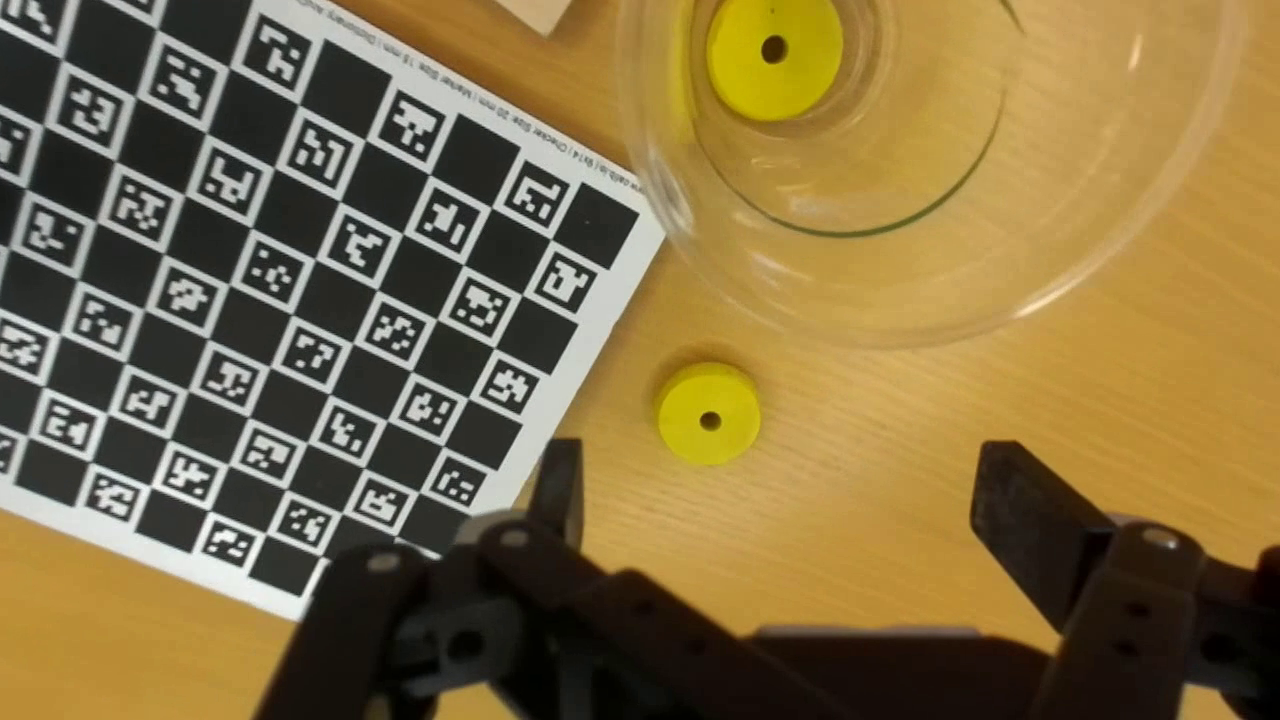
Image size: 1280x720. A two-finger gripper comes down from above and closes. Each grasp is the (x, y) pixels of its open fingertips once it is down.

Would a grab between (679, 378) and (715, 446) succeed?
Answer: No

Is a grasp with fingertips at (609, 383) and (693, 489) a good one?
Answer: No

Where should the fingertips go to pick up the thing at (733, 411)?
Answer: [[626, 422], [792, 393]]

